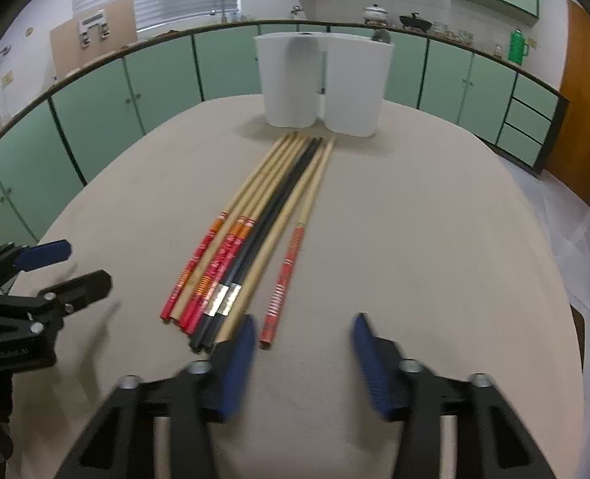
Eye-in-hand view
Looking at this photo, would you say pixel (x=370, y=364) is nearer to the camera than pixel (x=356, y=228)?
Yep
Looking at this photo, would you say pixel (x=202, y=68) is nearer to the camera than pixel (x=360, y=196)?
Nope
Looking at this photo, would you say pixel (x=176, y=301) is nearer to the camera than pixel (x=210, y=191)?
Yep
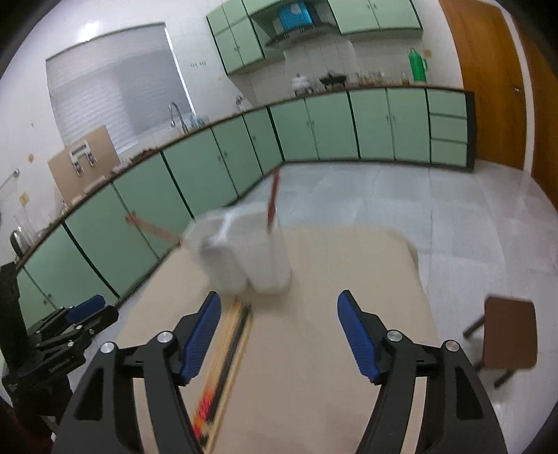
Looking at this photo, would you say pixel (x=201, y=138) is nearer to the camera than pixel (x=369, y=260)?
Nope
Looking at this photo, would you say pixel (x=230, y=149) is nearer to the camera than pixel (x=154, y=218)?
Nope
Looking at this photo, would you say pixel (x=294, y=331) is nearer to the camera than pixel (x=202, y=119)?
Yep
